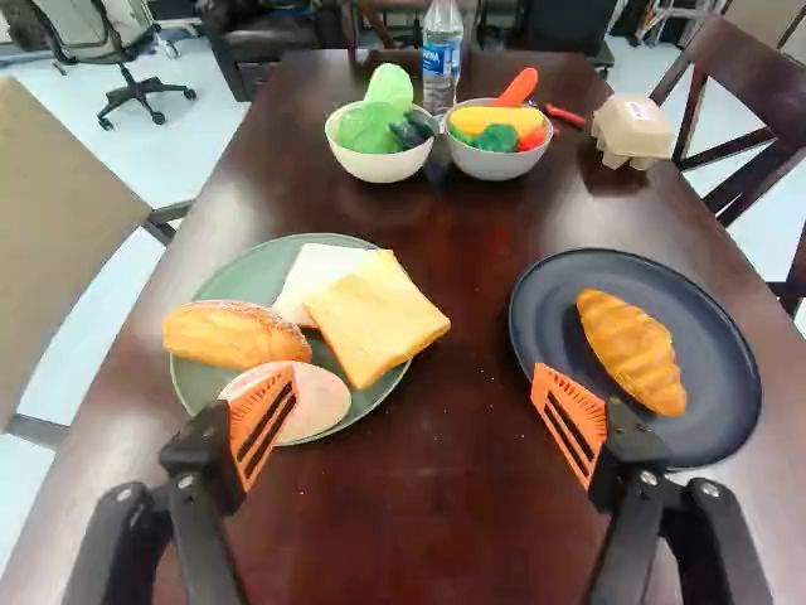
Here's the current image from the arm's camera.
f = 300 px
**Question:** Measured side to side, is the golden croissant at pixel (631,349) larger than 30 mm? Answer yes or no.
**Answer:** Yes.

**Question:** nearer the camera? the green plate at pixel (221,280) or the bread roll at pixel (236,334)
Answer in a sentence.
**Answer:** The bread roll sits closer.

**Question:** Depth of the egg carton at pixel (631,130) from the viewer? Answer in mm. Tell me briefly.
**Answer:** Approximately 459 mm.

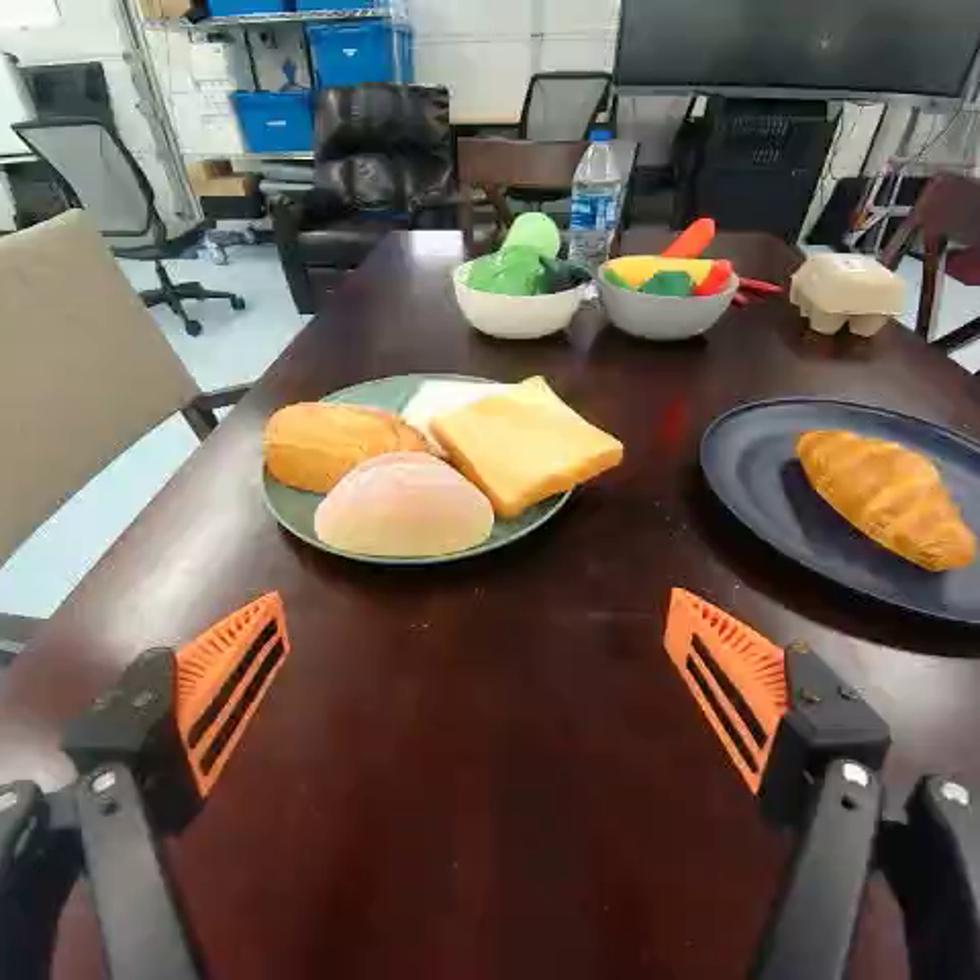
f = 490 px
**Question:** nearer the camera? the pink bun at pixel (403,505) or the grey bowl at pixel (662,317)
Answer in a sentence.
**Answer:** The pink bun sits closer.

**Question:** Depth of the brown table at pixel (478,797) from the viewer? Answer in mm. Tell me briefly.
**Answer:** Approximately 221 mm.

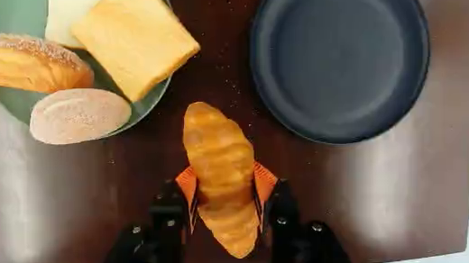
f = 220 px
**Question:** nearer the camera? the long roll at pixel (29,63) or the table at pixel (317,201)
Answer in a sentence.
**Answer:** The long roll sits closer.

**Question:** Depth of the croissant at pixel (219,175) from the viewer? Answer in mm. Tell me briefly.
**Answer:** Approximately 159 mm.

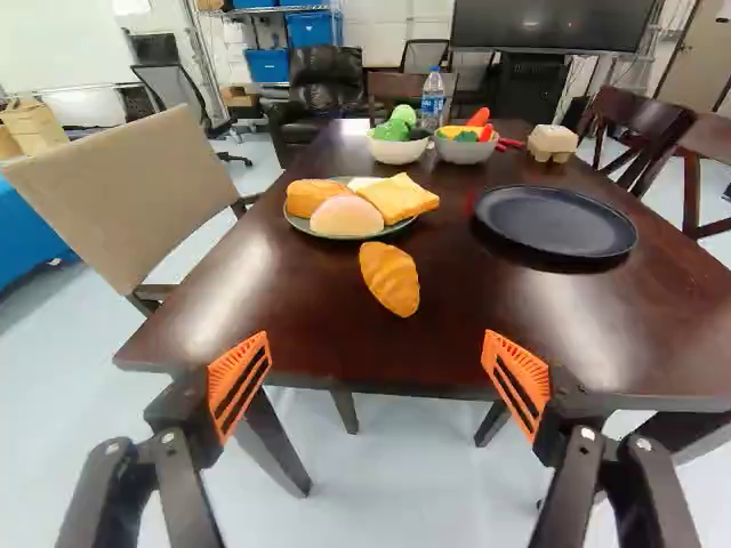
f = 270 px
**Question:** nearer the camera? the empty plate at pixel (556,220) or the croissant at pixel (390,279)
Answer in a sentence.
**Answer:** The croissant sits closer.

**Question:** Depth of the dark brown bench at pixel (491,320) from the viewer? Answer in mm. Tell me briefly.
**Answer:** Approximately 315 mm.

